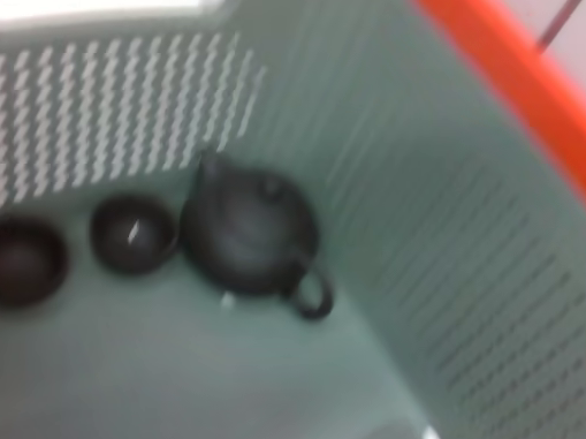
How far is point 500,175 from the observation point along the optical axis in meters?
0.316

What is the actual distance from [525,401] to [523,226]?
0.283ft

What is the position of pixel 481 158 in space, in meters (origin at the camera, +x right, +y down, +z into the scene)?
(0.088, -0.028, 0.323)

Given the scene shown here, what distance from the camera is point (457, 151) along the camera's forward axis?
13.13 inches

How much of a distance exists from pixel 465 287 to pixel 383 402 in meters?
0.086

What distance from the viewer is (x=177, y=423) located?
347 mm

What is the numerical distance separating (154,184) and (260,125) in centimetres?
7.1

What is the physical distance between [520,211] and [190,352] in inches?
7.22

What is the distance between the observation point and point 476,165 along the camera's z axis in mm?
326

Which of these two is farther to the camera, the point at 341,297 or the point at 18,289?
the point at 341,297

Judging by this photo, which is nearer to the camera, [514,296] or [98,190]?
[514,296]

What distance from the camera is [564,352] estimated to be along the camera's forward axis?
1.006ft

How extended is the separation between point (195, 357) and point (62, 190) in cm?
11.3

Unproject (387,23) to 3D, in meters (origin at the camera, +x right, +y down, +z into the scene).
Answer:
(0.047, -0.098, 0.349)

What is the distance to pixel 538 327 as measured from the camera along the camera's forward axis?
1.038 feet

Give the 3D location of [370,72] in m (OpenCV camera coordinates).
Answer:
(0.041, -0.078, 0.368)

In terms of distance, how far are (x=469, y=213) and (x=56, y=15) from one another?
0.206m

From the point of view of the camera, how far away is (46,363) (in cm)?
34.6

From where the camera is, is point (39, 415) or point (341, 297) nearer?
point (39, 415)

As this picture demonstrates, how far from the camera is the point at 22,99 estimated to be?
31.8cm

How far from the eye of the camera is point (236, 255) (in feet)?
1.215
